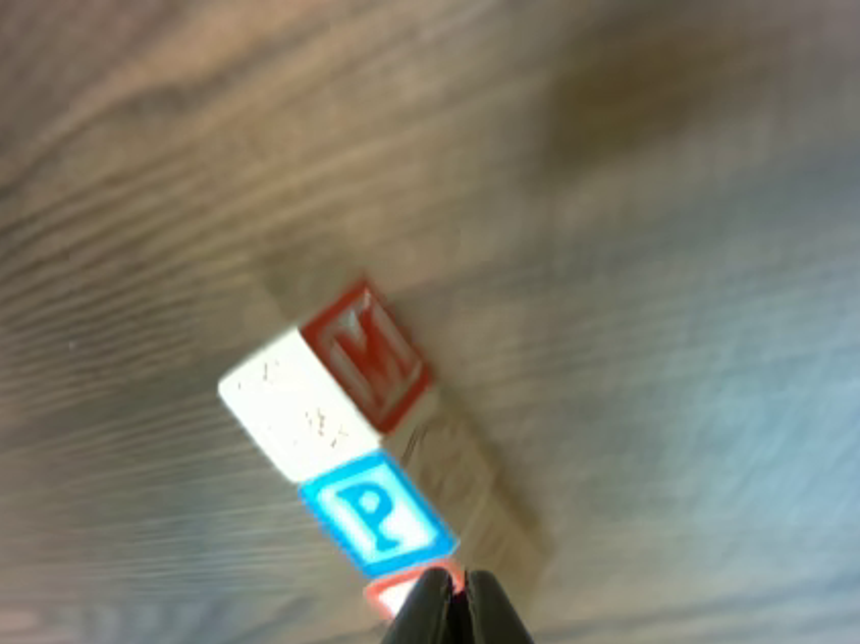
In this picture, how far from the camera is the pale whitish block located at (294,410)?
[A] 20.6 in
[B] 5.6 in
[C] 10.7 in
[B]
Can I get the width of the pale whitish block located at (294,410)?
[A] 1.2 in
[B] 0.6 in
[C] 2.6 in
[A]
